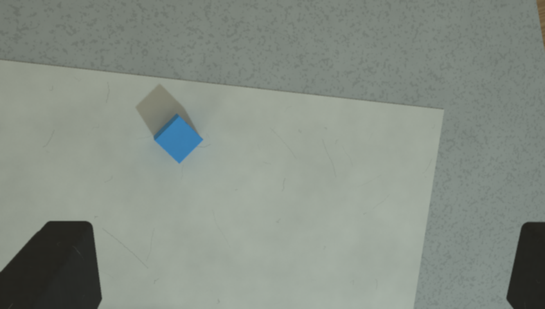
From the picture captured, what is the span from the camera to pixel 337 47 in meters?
0.393

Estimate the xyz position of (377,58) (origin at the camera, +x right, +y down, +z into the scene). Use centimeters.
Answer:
(8.9, -8.2, 40.4)

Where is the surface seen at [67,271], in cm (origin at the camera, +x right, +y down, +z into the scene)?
(-3.6, 2.1, 8.4)

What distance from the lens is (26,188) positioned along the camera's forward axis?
0.346 meters

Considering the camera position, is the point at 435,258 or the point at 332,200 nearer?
the point at 332,200

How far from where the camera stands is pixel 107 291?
0.373 m

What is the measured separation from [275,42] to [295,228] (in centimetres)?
15.5

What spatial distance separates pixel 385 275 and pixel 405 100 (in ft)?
0.528

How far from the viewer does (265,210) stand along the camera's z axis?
0.397 meters

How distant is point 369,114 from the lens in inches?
16.10

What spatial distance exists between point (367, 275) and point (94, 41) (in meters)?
0.301

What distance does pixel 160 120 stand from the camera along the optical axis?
36.4 cm

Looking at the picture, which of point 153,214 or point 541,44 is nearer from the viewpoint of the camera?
point 153,214

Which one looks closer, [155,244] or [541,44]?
[155,244]

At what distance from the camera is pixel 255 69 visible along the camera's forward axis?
378mm

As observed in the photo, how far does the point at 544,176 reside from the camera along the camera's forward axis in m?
0.470

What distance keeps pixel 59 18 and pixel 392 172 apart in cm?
29.4
